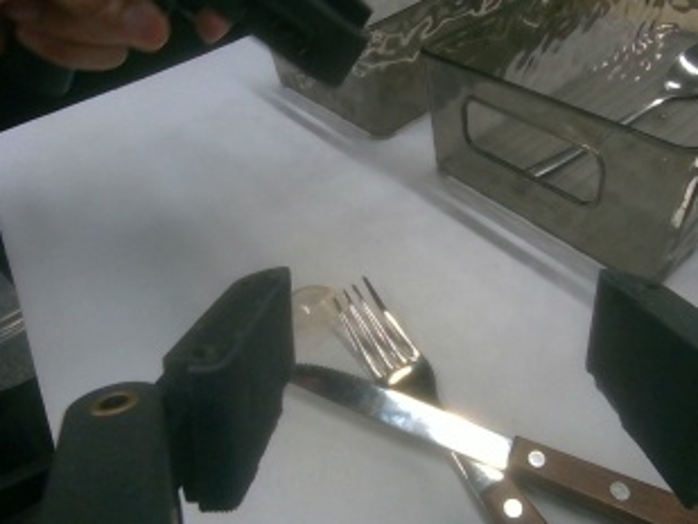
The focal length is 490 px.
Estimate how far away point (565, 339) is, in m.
0.21
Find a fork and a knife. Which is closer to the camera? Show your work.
Fork: at (396, 362), depth ≈ 21.7 cm
Knife: at (622, 498), depth ≈ 15.8 cm
Depths: 15.8 < 21.7
Answer: knife
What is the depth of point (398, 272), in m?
0.26
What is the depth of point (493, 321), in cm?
22.6
